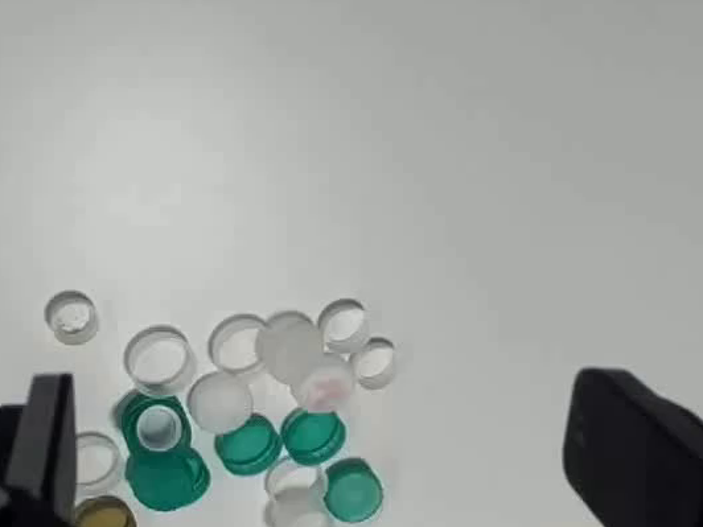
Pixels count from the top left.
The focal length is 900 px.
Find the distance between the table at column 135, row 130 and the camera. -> 45.5 centimeters
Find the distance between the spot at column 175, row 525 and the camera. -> 58.1 centimeters
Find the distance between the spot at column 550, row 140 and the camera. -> 57.4 centimeters
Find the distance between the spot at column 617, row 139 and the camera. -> 59.5 centimeters
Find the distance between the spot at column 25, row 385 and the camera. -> 48.4 centimeters
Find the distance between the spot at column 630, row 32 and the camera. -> 56.5 centimeters
